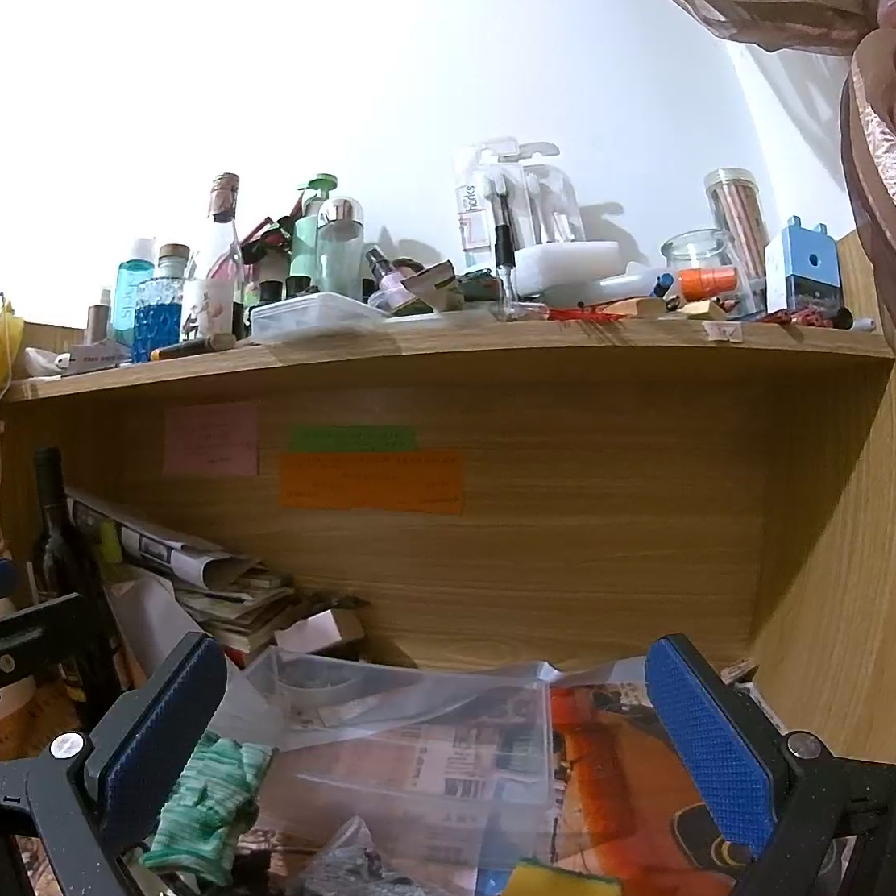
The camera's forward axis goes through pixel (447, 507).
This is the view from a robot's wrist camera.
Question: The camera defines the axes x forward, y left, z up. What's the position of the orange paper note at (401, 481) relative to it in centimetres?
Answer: (51.0, 3.6, 2.1)

